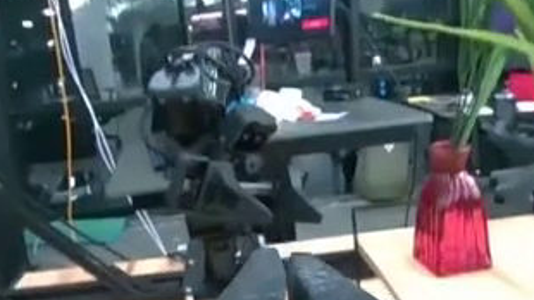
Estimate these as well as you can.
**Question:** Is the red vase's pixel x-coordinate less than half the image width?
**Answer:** no

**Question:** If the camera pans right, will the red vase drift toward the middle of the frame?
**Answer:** yes

